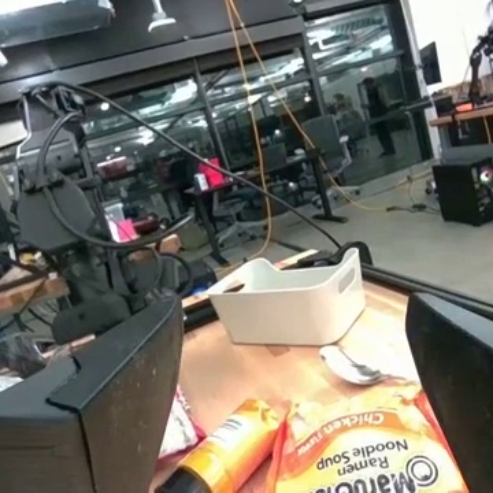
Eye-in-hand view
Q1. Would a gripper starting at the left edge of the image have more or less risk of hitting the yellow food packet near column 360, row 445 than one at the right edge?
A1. Less

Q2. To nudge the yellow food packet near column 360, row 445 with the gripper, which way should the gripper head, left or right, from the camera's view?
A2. Right

